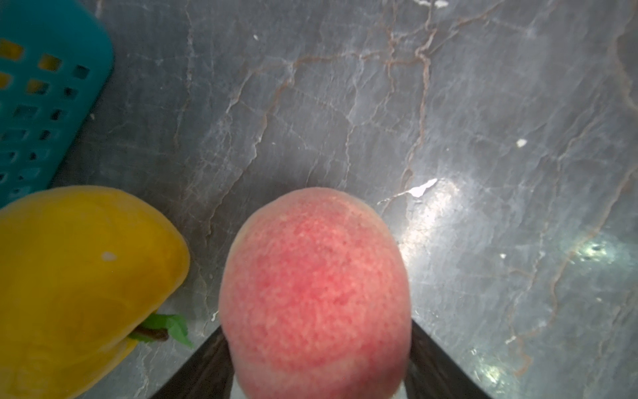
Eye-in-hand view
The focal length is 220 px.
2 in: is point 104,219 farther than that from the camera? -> Yes.
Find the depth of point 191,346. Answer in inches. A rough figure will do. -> 5 in.
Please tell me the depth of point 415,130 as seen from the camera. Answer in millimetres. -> 118 mm.
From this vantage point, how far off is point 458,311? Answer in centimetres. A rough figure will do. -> 13 cm.
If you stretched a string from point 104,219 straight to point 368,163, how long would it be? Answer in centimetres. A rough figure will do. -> 12 cm.
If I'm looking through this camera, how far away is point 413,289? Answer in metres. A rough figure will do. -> 0.13 m.
